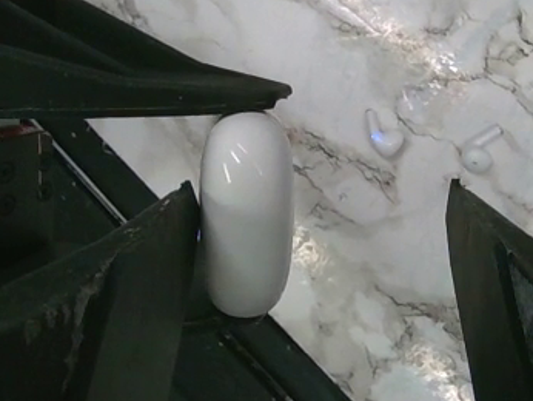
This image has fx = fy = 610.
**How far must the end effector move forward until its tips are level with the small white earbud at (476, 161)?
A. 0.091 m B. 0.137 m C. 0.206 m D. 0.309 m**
B.

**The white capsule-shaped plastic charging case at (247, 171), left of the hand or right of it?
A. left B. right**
A.

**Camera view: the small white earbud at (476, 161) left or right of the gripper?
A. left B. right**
B.

